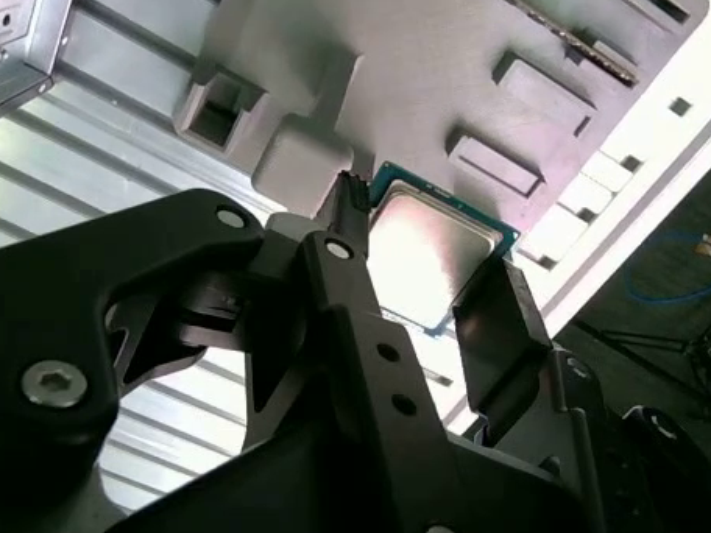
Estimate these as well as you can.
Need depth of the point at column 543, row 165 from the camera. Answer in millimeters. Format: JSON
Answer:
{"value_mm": 359}
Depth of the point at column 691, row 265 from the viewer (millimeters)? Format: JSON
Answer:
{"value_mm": 1351}
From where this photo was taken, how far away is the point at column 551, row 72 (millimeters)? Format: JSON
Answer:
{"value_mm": 330}
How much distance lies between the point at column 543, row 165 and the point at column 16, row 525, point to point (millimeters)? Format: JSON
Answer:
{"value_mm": 340}
